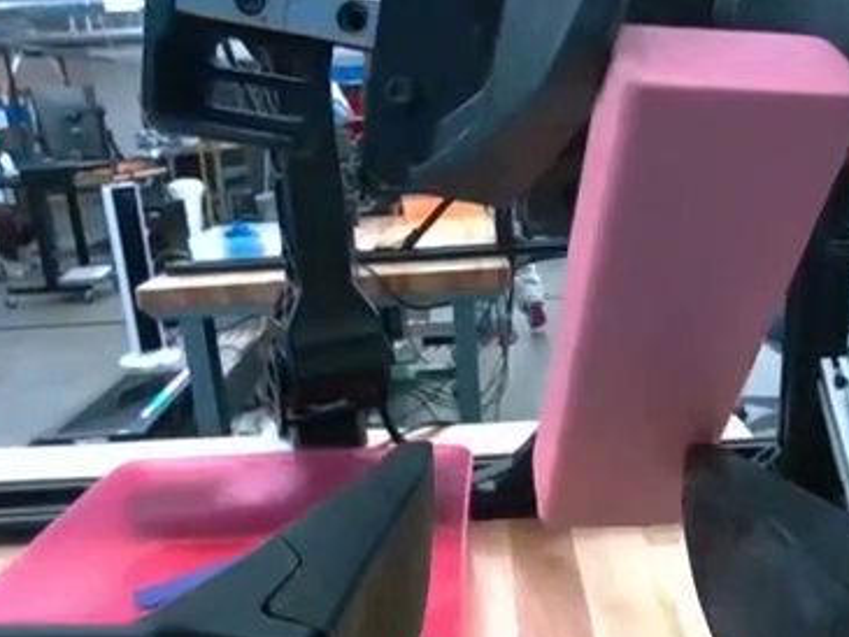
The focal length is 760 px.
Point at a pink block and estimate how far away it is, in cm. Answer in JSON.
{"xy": [729, 117], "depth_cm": 7.6}
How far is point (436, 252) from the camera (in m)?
1.76
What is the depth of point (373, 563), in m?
0.07
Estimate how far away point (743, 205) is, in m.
0.08
